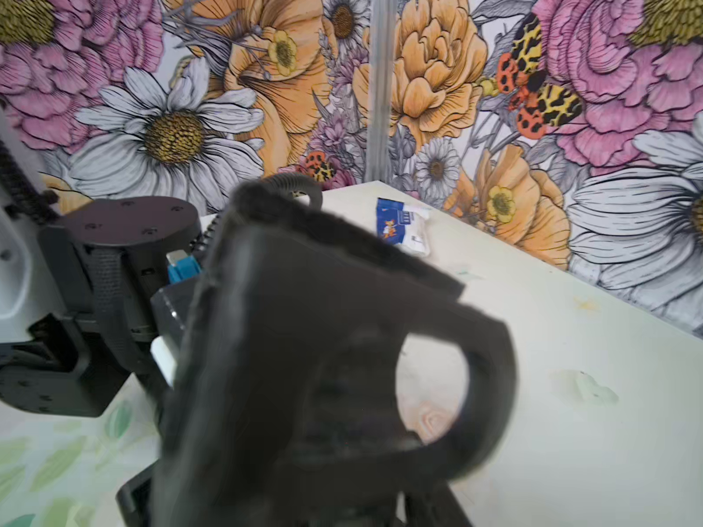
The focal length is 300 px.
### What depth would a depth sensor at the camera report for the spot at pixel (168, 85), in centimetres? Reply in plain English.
The spot at pixel (168, 85) is at a depth of 50.6cm.

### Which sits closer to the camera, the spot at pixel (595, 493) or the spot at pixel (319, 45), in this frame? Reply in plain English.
Of the two, the spot at pixel (595, 493) and the spot at pixel (319, 45), the one nearest the camera is the spot at pixel (595, 493).

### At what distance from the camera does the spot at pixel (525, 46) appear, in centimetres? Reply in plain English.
The camera sees the spot at pixel (525, 46) at a depth of 44.1cm.

